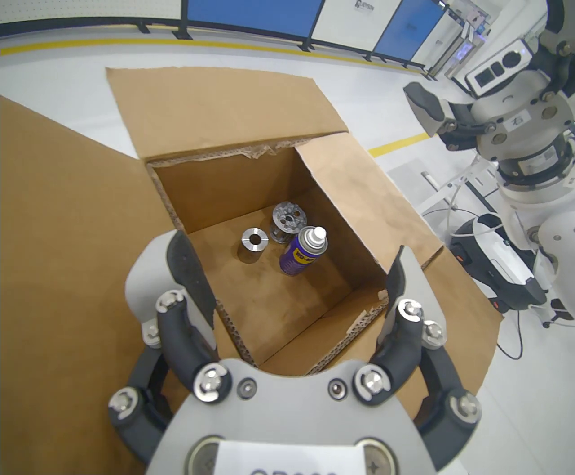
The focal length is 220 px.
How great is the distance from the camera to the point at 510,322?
5.258 feet

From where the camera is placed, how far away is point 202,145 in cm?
22.4

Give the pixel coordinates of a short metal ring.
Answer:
(254,239)

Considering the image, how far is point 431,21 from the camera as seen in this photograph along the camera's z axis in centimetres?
344.4

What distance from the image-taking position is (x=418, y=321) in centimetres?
7.6

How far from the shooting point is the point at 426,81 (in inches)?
172.77

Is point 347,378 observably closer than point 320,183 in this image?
Yes

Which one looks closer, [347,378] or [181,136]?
[347,378]

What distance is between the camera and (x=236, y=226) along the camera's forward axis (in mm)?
372

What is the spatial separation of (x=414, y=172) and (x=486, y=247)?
1.024 metres

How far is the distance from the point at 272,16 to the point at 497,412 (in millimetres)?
3781

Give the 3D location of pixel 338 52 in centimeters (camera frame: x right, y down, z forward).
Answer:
(64.1, -268.4, 299.6)

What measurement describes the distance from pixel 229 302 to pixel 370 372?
0.919 ft

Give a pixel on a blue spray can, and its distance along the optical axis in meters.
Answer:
(301, 253), 0.294 meters

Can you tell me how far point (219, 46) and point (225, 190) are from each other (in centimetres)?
239.1

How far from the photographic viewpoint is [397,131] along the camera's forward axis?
246.3 cm

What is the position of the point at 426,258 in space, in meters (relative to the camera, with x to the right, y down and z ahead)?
(0.173, 0.027, 0.277)

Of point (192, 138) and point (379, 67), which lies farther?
point (379, 67)

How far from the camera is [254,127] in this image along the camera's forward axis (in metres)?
0.264
